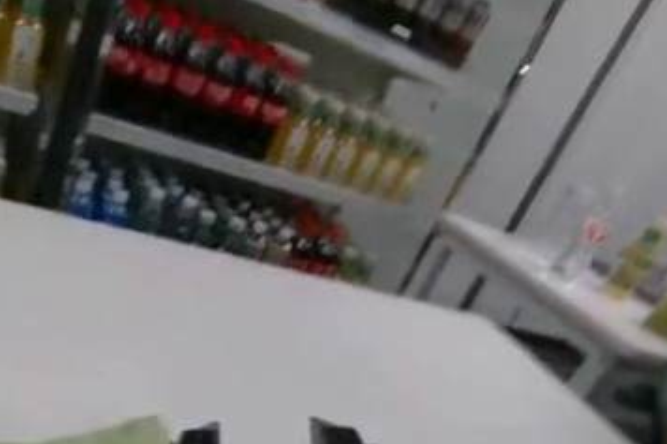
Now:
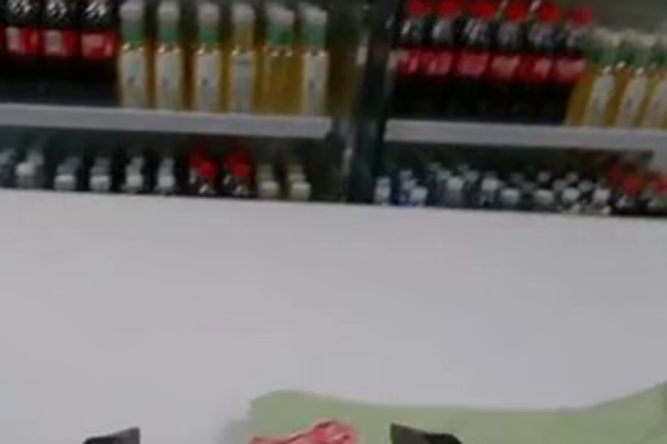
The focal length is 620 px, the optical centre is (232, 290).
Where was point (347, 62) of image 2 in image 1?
[59, 41]
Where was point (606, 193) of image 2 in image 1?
[290, 233]
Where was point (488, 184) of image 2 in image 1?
[188, 201]
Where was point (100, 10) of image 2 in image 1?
out of view
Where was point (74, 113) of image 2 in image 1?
out of view
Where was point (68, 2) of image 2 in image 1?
out of view
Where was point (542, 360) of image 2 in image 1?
[47, 387]
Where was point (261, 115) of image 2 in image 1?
out of view
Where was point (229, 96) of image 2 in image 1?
out of view
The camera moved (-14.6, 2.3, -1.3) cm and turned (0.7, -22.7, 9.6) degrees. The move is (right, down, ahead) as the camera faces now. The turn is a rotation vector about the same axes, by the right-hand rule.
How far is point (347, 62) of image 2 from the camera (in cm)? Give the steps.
Match in image 1: (59, 41)
Lens distortion: small
With the camera's turn undone = (59, 41) rotated by (-0.7, 22.7, -9.6) degrees = (272, 70)
Shift in x = 272 − 347 = -75 px
Pixels from centre = 272 − 232 = 40 px
Depth = (focal length × move right − pixels from centre × move ahead) / shift = (620 × (-14.6) − 40 × (-1.3)) / (-75) = (-9052 − (-52)) / (-75) = -9000 / (-75) = 120.0 cm
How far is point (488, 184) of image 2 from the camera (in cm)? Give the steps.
Match in image 1: (188, 201)
Lens distortion: small
With the camera's turn undone = (188, 201) rotated by (-0.7, 22.7, -9.6) degrees = (425, 192)
Shift in x = 425 − 488 = -63 px
Pixels from centre = 425 − 232 = 193 px
Depth = (focal length × move right − pixels from centre × move ahead) / shift = (620 × (-14.6) − 193 × (-1.3)) / (-63) = (-9052 − (-250.9)) / (-63) = -8801.1 / (-63) = 139.7 cm
